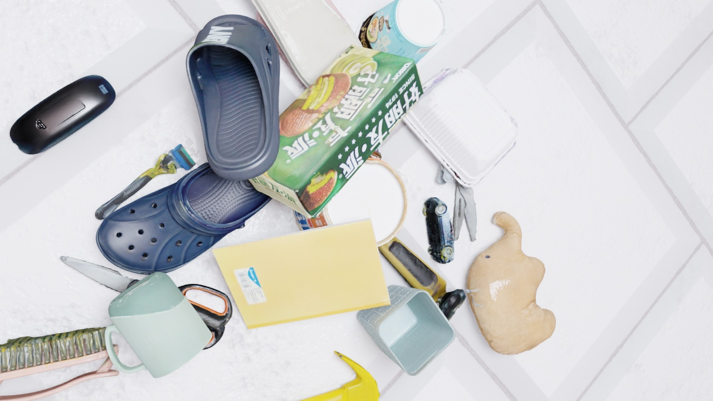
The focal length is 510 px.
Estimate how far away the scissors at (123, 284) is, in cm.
66.9
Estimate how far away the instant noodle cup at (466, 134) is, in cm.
78.4
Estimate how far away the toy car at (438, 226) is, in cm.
79.3
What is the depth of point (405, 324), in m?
0.690
